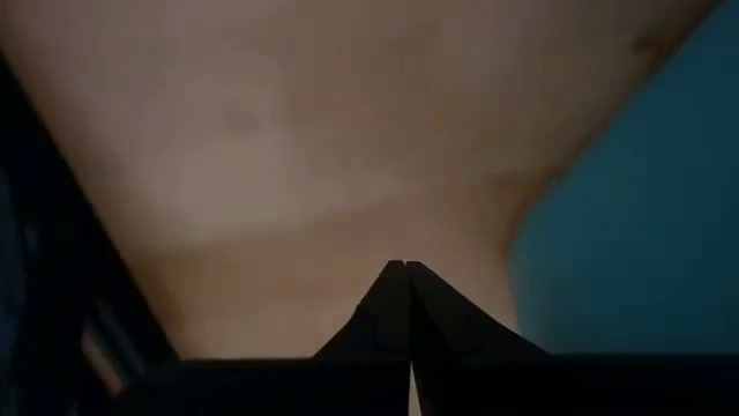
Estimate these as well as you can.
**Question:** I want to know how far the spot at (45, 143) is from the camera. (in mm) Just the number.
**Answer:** 149

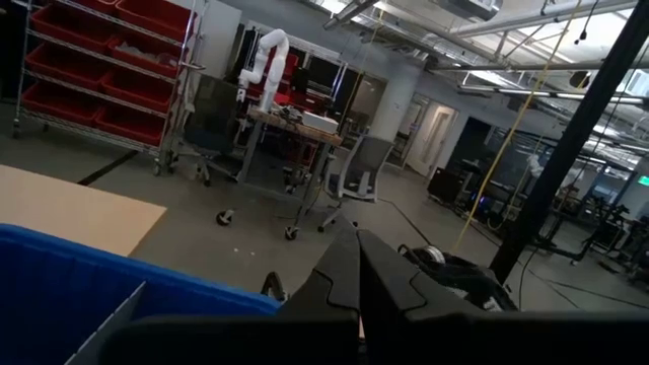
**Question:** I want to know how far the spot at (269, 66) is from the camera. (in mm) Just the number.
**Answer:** 2588

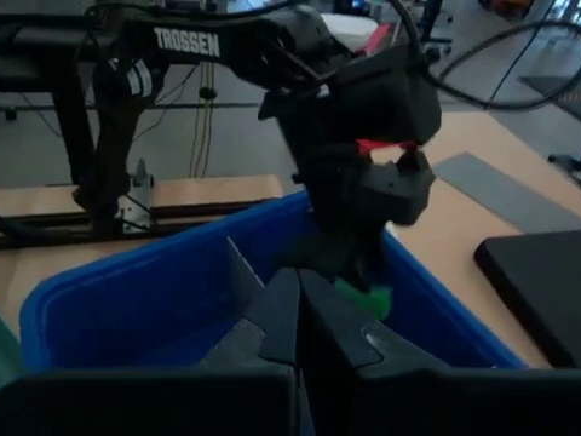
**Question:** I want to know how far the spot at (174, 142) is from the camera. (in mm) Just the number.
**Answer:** 2442

